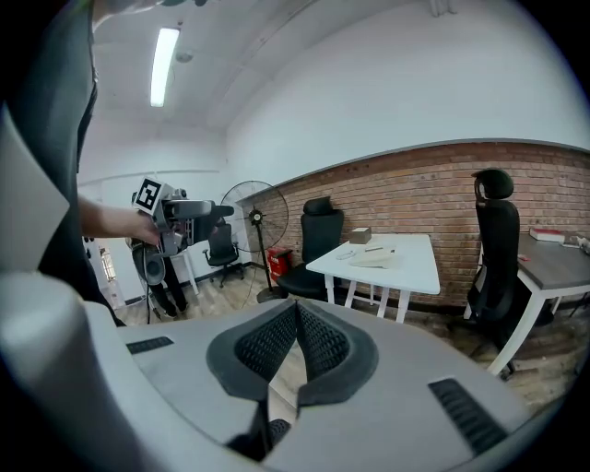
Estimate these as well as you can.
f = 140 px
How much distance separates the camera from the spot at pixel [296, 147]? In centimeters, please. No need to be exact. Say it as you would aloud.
One hundred fifty-two centimetres
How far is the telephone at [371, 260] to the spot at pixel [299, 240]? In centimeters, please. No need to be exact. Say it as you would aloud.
One hundred forty centimetres
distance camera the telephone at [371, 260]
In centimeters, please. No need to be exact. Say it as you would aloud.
Fifty-nine centimetres
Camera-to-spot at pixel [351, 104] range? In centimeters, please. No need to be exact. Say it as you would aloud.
Ninety-eight centimetres
